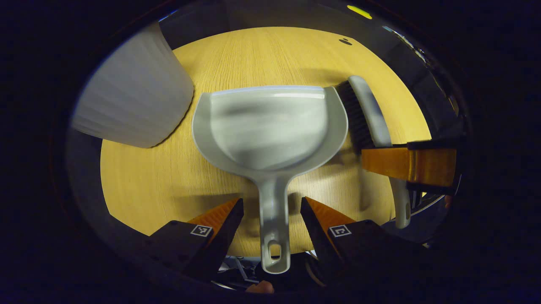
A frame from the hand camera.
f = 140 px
> How far from the camera would you say the wooden desktop located at (x=262, y=55) is? Roughly is fine.
22 cm
> What distance is the grey dustpan located at (x=270, y=126) from the camera at? Roughly is fine.
18 cm
> For the log: distance between the grey dustpan located at (x=270, y=126) and the surface at (x=232, y=139)? Roughly is fine.
5 cm
> How far does the surface at (x=329, y=60) lie from the point of view of this shot? Roughly is fine.
22 cm
